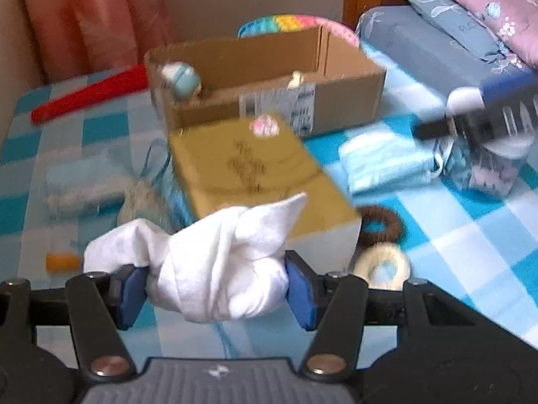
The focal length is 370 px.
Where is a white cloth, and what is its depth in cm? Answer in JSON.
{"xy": [223, 267], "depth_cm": 12.7}
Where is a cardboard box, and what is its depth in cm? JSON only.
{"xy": [223, 165], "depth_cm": 25.6}
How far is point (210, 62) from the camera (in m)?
0.425
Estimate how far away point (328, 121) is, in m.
0.362
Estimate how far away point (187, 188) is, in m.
0.246
